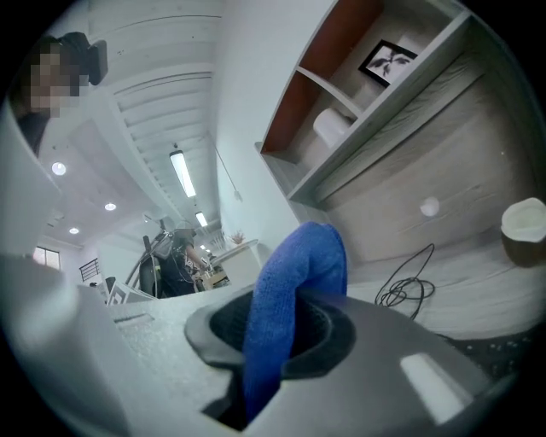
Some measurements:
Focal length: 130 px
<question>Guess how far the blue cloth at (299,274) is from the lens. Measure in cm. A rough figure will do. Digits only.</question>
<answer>8</answer>
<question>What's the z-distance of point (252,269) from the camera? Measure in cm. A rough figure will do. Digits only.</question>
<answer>102</answer>
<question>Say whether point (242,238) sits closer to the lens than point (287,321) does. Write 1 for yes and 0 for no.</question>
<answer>0</answer>
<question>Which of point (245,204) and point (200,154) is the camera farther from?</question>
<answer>point (200,154)</answer>
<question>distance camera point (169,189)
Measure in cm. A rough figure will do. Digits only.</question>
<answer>229</answer>
